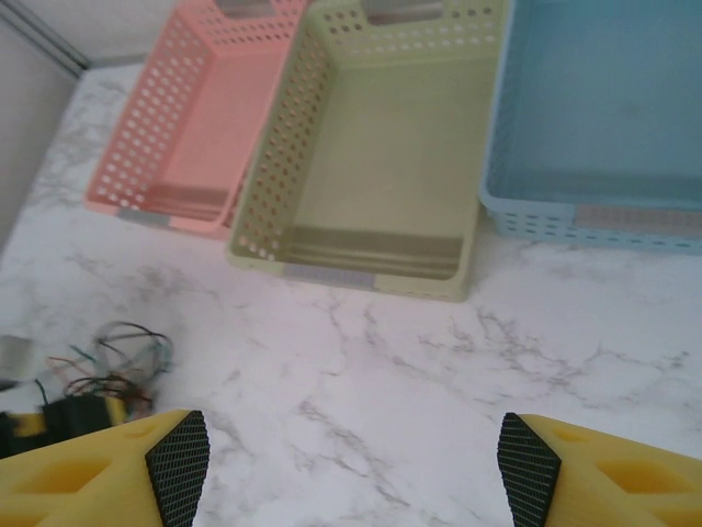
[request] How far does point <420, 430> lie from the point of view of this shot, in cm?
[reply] 35.4 cm
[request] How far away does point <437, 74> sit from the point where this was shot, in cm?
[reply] 46.0 cm
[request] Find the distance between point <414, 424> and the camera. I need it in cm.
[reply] 35.8 cm
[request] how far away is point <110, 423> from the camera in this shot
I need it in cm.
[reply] 38.3 cm
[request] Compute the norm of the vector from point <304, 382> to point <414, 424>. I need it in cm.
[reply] 10.9 cm
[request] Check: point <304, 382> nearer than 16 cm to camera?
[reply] No
